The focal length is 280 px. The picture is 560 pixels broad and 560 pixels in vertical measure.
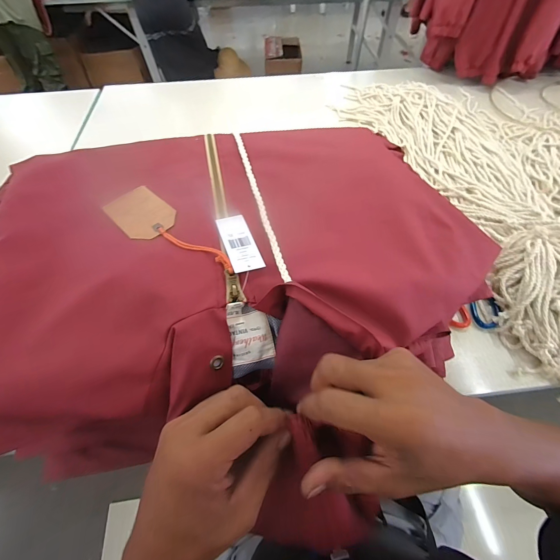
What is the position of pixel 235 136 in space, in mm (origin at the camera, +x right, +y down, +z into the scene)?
(-64, -208, 411)

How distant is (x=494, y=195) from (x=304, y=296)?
0.64 m

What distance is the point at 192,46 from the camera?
189.0 cm

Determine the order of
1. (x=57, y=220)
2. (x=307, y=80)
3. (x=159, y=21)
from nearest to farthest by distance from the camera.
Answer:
1. (x=57, y=220)
2. (x=307, y=80)
3. (x=159, y=21)

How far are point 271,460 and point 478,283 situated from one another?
1.011 ft

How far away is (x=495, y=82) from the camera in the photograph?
101.4cm

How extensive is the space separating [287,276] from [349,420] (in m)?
0.14

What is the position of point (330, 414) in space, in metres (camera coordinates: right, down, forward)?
(0.033, 0.087, 0.183)

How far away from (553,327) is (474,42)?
985 mm

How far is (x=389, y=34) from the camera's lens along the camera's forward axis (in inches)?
83.22

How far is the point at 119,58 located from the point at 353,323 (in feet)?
8.64

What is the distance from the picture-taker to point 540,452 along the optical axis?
0.753 ft

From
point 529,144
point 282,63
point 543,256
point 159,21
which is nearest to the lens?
point 543,256

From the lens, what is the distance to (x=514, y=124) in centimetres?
85.9

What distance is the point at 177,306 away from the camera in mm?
268

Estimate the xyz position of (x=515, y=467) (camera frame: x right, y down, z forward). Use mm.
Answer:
(168, 134, 203)

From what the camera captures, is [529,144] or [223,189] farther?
[529,144]

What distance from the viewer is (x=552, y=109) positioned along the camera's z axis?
93.2 cm

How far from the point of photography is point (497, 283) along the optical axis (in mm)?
529

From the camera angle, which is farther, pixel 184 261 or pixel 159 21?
pixel 159 21

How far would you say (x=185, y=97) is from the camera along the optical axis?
3.501ft

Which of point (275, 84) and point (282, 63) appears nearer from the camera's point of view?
point (275, 84)

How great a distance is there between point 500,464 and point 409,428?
9.1cm
